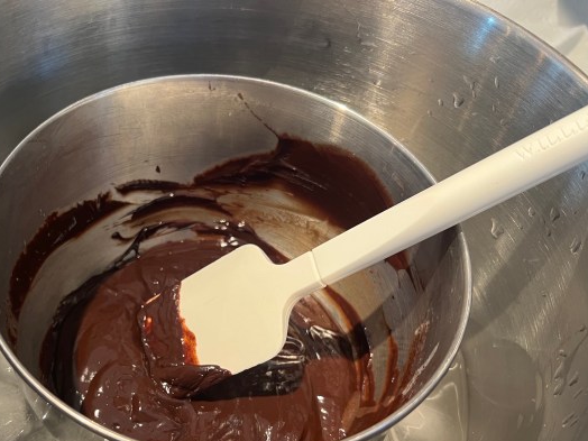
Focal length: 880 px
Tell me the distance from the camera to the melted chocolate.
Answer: about 0.374 m
